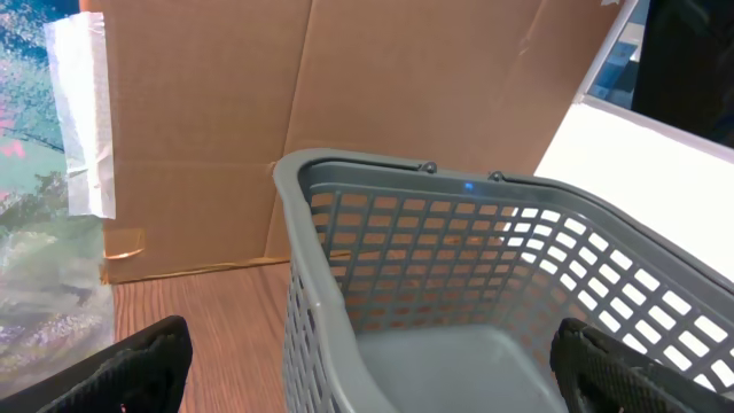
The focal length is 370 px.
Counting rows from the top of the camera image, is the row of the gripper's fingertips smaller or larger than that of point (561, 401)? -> The row number is smaller for the gripper's fingertips.
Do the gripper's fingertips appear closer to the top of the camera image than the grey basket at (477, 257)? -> No.
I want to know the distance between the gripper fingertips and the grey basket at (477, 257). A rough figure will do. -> The fingertips are 42 centimeters from the grey basket at (477, 257).
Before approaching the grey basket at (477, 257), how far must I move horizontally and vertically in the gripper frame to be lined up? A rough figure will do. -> The in-plane displacement from the gripper axis to the grey basket at (477, 257) amounts to 14 centimeters to the right and 20 centimeters down.
